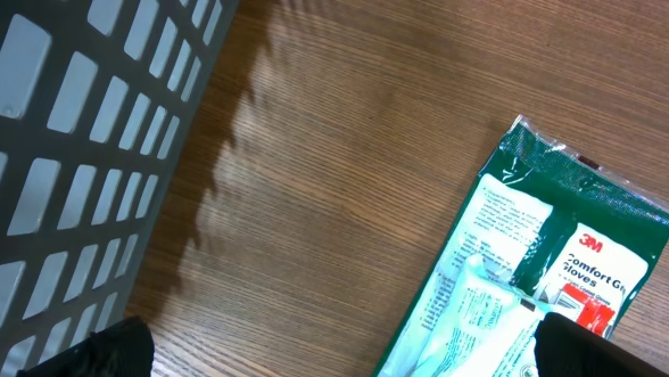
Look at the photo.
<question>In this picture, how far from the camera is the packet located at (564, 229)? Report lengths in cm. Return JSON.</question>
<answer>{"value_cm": 25.2}</answer>
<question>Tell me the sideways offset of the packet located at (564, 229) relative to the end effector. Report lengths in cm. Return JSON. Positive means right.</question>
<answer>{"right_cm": 15.2}</answer>
